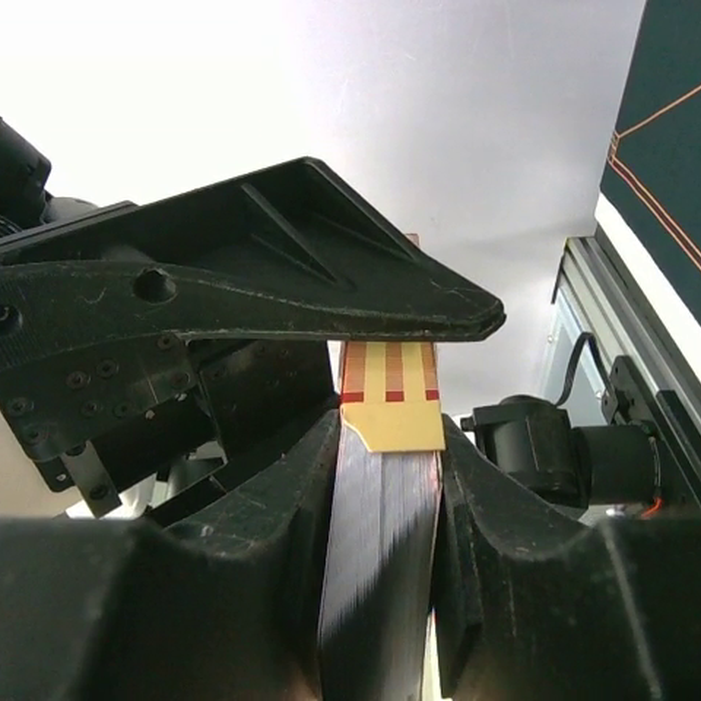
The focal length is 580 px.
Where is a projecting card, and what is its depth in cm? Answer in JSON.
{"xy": [390, 408], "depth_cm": 12.1}
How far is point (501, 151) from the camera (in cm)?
58.9
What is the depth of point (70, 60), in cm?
51.4
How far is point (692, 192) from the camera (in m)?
0.405
